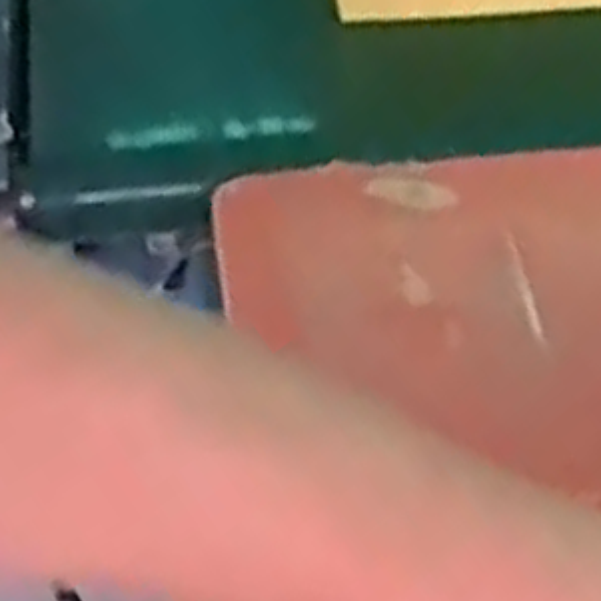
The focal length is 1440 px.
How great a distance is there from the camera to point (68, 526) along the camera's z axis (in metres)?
0.325

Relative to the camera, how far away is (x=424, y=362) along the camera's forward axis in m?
0.644

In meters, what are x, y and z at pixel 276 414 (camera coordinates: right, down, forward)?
(-0.005, 0.025, 0.322)

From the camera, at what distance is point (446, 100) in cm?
92.4

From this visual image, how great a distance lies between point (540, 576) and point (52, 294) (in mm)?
135

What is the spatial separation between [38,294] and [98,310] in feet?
0.042

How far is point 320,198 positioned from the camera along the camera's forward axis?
716 millimetres

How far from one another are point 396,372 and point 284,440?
31.5cm

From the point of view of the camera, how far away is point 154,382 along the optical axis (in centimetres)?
31.5

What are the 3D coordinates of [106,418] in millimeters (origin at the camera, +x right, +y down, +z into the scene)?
(-41, 25, 315)

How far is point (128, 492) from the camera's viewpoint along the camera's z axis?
323 mm

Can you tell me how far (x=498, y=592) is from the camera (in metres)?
0.344

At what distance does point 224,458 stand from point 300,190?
411mm

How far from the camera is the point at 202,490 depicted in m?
0.325

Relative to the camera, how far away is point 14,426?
12.22 inches

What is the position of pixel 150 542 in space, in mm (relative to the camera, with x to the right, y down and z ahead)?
(-34, 54, 330)
